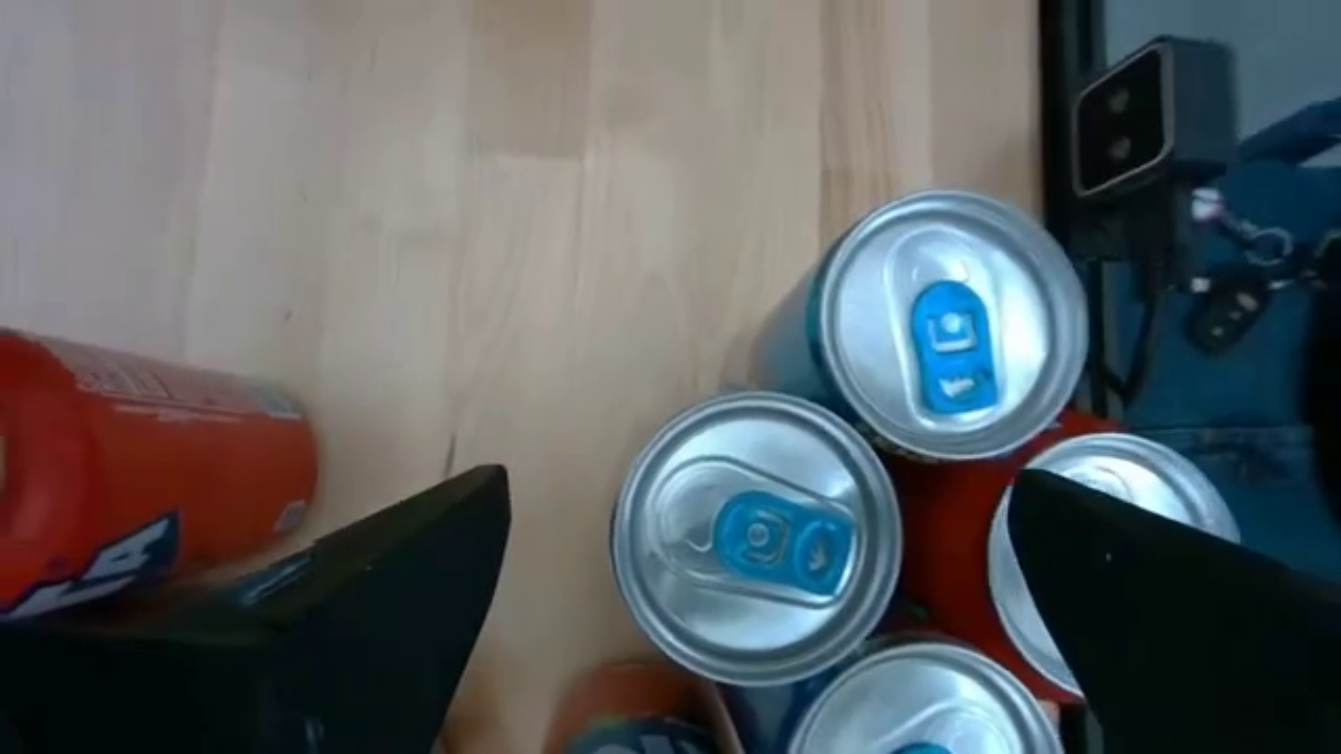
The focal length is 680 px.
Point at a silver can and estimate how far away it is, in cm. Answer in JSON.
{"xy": [757, 530], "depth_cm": 12.0}
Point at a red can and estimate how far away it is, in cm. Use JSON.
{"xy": [160, 451], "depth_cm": 15.7}
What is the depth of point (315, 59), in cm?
25.7
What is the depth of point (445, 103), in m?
0.26
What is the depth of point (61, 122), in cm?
24.7
